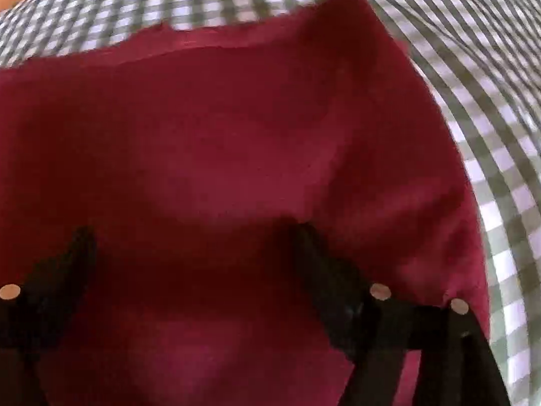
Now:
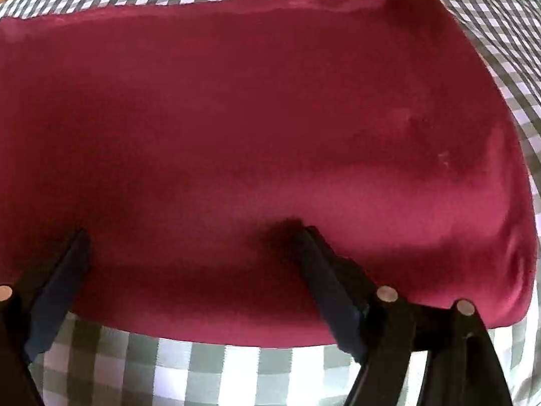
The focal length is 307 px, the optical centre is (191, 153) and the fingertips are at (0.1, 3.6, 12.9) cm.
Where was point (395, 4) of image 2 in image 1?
[319, 27]
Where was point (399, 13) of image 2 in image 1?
[322, 41]
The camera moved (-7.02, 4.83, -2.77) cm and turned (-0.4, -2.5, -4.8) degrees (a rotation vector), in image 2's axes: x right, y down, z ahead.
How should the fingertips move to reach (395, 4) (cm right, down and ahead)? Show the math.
Same point in image 1: (319, 27)
Lens distortion: too large to triangulate
Depth: about 17.4 cm
Right of the camera: about 15.4 cm
Down from the camera: about -11.3 cm
From the fingertips = (right, down, depth) - fingertips = (15.4, -11.3, 17.4) - (0.1, 3.6, 12.9) = (15.3, -14.9, 4.5) cm
Between the fingers? no
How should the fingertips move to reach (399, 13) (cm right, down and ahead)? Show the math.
Same point in image 1: (322, 41)
Lens distortion: too large to triangulate
Depth: about 17.0 cm
Right of the camera: about 15.2 cm
Down from the camera: about -10.3 cm
From the fingertips = (right, down, depth) - fingertips = (15.2, -10.3, 17.0) - (0.1, 3.6, 12.9) = (15.1, -13.9, 4.1) cm
Between the fingers? no
